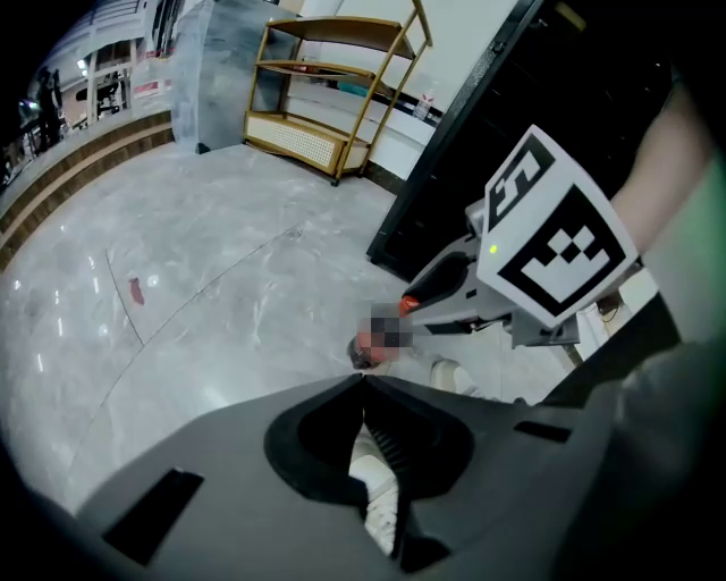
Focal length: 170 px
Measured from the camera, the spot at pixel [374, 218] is 65.2 centimeters away.
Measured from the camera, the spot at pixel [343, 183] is 74.3 centimeters away.
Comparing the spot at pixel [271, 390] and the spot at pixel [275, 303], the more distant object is the spot at pixel [275, 303].
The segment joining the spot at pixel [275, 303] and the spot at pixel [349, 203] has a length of 51.3 centimeters.
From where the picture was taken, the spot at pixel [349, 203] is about 65.2 centimeters away.
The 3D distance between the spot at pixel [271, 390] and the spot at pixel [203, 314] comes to 19.5 centimeters.
